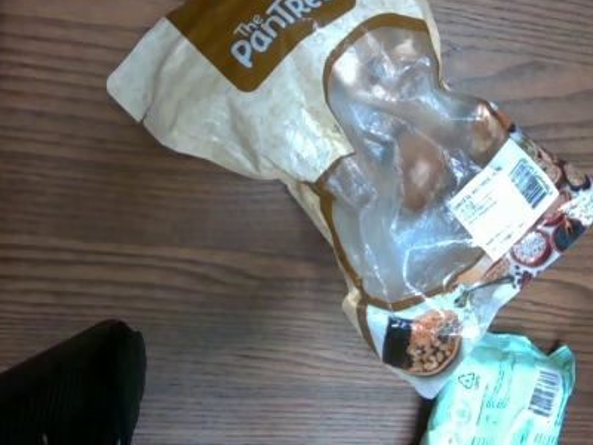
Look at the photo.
fingertips to the little green packet: 7.5 centimeters right, 14.4 centimeters down and 11.1 centimeters forward
lens-to-snack bag located at [276, 80] distance: 19.9 centimeters
the white barcode label located at [543, 402] lateral displacement relative to the gripper: 9.6 centimeters right
lateral and vertical end effector move to the snack bag located at [276, 80]: 3.8 centimeters left and 2.1 centimeters up
